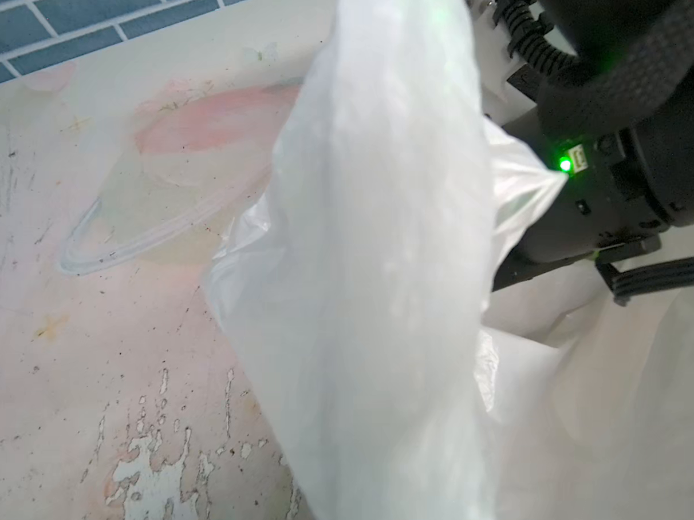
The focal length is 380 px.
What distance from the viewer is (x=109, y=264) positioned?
0.357m

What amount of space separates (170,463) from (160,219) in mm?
191

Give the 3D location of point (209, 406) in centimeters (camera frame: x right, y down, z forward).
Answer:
(-8.9, 9.3, 27.9)

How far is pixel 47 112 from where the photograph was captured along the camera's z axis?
0.473 meters

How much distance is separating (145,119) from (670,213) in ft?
1.538

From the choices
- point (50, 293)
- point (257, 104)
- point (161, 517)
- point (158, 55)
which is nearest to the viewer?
point (161, 517)

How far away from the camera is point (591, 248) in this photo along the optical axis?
0.113m

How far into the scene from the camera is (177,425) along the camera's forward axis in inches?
10.93

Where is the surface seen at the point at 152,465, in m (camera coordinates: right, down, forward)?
(-0.120, 0.123, 0.268)

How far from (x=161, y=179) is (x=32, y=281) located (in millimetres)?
124

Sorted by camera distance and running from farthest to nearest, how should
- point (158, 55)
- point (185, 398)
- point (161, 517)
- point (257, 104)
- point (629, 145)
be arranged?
point (158, 55)
point (257, 104)
point (185, 398)
point (161, 517)
point (629, 145)

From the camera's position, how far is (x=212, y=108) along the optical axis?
432 millimetres

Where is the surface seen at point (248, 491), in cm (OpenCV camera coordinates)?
(-5.7, 13.3, 24.7)

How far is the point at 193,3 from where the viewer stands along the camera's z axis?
1.776 feet

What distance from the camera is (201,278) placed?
33.2 centimetres

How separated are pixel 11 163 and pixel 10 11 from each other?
0.572ft

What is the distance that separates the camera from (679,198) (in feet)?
0.277

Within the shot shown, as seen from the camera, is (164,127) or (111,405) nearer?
(111,405)

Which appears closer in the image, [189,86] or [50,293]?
[50,293]

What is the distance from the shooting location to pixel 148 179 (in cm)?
39.8

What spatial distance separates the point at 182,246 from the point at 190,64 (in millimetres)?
232

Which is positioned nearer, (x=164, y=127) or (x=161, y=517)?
(x=161, y=517)

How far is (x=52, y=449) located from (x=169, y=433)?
78 millimetres
